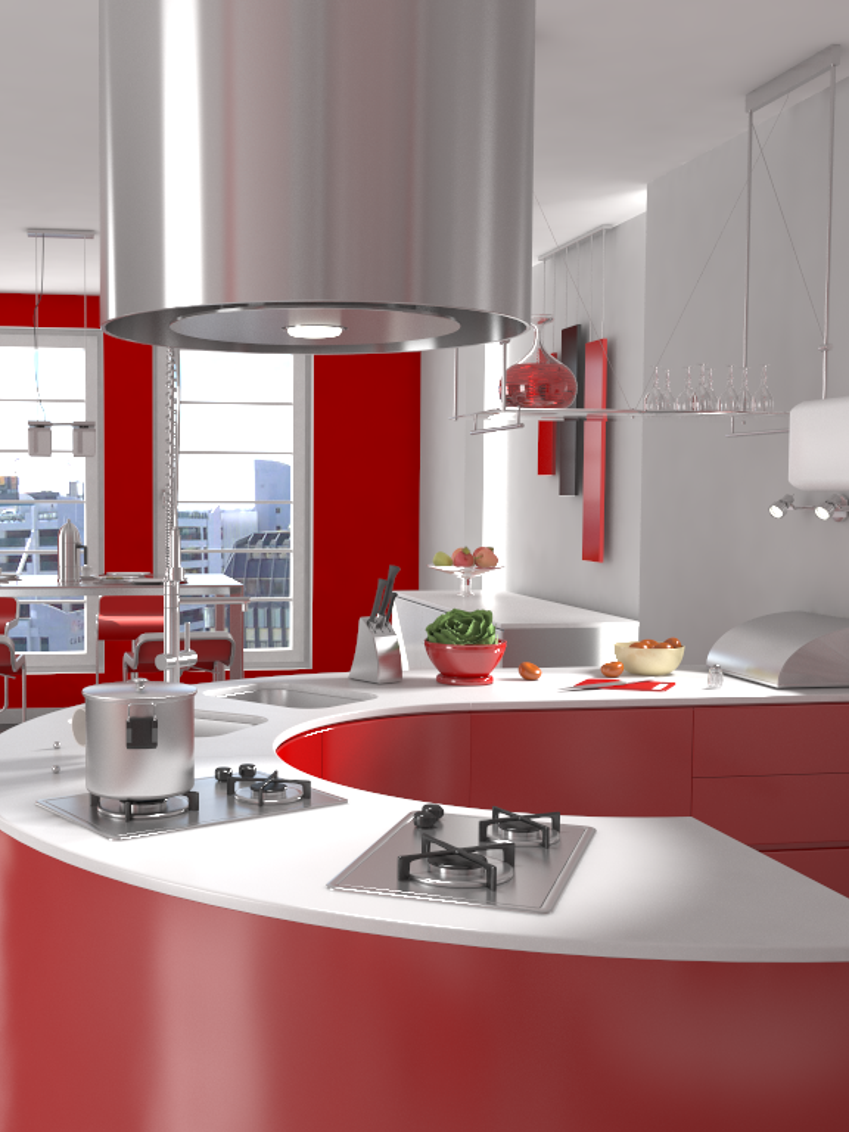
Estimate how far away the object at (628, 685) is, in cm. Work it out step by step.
Edge pixels: (568, 687), (671, 687)
Real size ≈ 28.6 cm
Size in the image = 671 - 568 = 103 px
Focal length ≈ 1310 px
Distance from the camera = focal length × real size / size in the image = 1310 × 28.6 / 103 = 363.7 cm
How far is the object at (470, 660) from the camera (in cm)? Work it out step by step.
Edge pixels: (425, 647), (505, 648)
Real size ≈ 22.4 cm
Size in the image = √((505 - 425)² + (648 - 647)²) = 80 px
Distance from the camera = focal length × real size / size in the image = 1310 × 22.4 / 80 = 366.8 cm
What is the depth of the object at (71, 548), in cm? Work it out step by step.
Edge pixels: (71, 520), (71, 585)
Real size ≈ 30.1 cm
Size in the image = 585 - 520 = 65 px
Distance from the camera = focal length × real size / size in the image = 1310 × 30.1 / 65 = 606.6 cm
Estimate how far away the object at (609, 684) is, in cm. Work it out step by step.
Edge pixels: (563, 687), (667, 689)
Real size ≈ 28.4 cm
Size in the image = √((667 - 563)² + (689 - 687)²) = 104 px
Distance from the camera = focal length × real size / size in the image = 1310 × 28.4 / 104 = 357.7 cm
